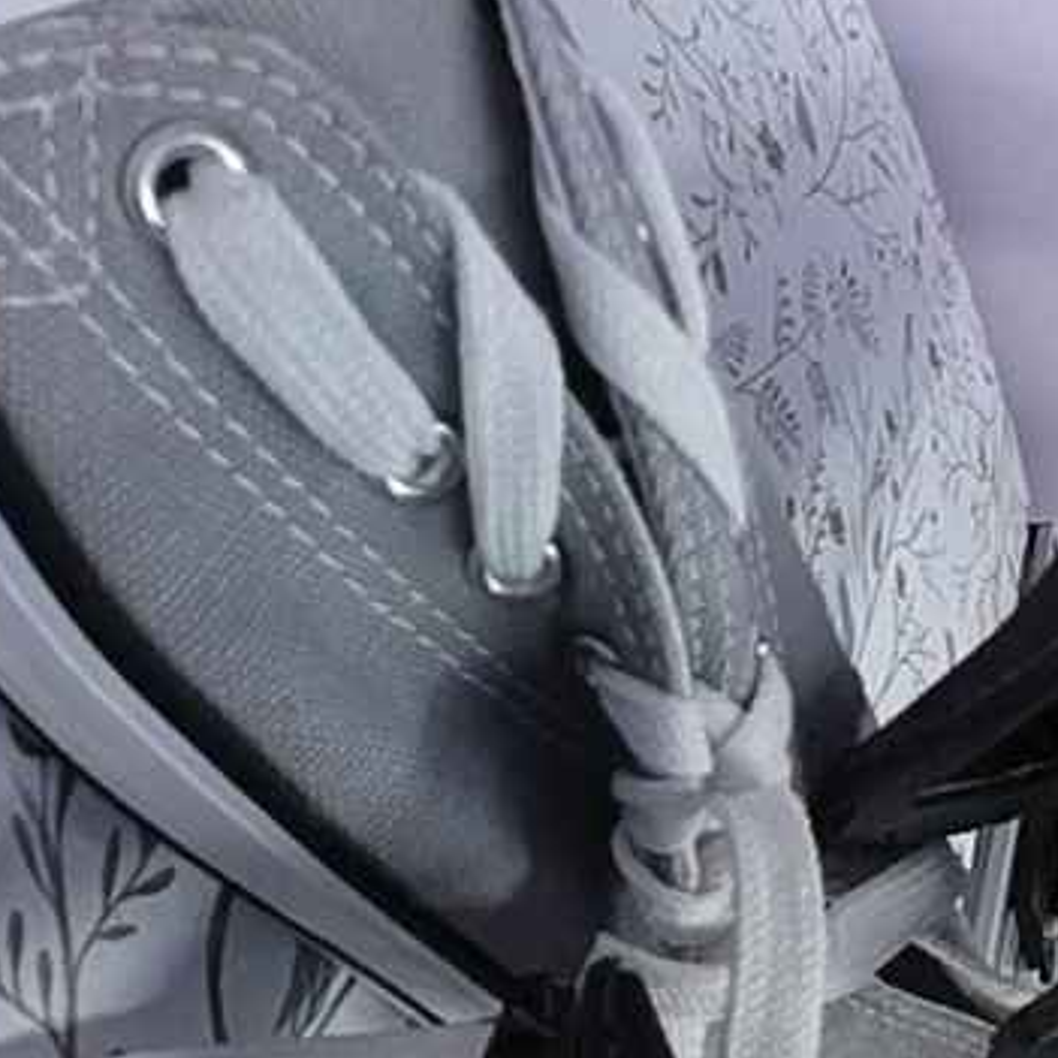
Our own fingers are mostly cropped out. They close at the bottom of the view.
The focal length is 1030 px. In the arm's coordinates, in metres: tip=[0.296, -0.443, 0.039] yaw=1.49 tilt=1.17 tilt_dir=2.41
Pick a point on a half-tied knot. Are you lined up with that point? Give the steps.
Half-tied knot: pixel (691, 764)
Spot straight below the gripper: (579, 1012)
Error right in the image: about -0.001 m
Error up in the image: about 0.024 m
Image right, in the arm's axes = (cos(yaw), sin(yaw)) = (cos(1.49), sin(1.49)) = (0.081, 0.997)
Image up, in the arm's axes = (-sin(yaw), cos(yaw)) = (-0.997, 0.081)
Move = error right * image right + error up * image up = -0.001 * (0.081, 0.997) + 0.024 * (-0.997, 0.081) = (-0.024, 0.001) m
Goal = tip + move = (0.296, -0.443) + (-0.024, 0.001) = (0.272, -0.442) m
Length of the move = sqrt((-0.024)^2 + 0.001^2) = 0.024 m
Lined up (within 0.02 m)? 0.024 >= 0.02, so no
